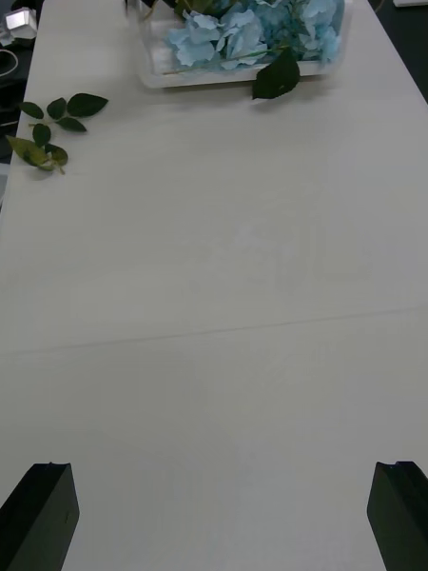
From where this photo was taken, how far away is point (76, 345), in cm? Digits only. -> 45.8
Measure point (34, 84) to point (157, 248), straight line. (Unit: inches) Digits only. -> 18.3
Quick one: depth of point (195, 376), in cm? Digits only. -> 43.7
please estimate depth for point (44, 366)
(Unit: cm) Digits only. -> 44.6
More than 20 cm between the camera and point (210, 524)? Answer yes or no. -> yes
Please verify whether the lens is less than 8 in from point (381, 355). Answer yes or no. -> no
